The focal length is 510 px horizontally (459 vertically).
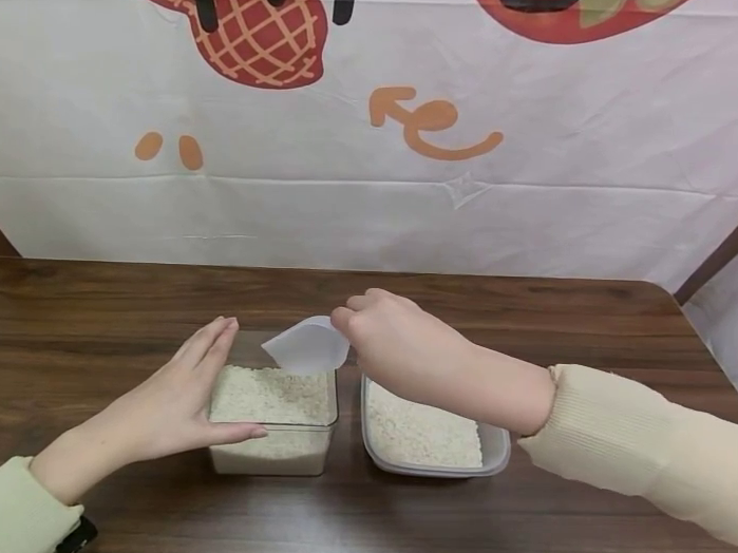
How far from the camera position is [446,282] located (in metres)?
0.716

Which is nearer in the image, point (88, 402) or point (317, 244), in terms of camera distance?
point (88, 402)

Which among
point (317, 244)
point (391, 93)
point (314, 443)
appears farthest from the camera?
point (317, 244)

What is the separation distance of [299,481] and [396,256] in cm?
33.4

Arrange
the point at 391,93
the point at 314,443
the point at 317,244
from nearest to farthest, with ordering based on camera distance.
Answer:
the point at 314,443
the point at 391,93
the point at 317,244

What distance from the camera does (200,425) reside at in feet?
1.195

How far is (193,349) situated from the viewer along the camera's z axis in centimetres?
40.3

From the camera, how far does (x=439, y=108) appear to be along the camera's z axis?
0.511 meters

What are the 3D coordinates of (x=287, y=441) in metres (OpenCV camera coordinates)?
(-0.072, 0.162, 0.444)

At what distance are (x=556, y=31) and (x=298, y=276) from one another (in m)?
0.406

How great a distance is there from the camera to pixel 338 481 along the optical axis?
0.487m

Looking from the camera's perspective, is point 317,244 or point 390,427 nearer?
point 390,427

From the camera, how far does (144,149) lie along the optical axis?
1.638 feet

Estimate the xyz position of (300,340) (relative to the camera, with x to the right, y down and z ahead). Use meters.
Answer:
(-0.060, 0.062, 0.435)

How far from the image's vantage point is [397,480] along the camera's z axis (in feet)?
1.633

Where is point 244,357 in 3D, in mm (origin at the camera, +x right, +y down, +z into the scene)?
(-125, 91, 499)

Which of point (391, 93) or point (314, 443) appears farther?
point (391, 93)

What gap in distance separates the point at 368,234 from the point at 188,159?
9.44 inches

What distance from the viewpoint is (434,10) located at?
0.436m

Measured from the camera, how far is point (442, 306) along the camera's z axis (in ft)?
2.181

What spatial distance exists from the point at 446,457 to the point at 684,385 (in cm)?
32.4

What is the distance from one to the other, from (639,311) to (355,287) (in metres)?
0.376

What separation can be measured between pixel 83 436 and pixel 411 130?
423mm
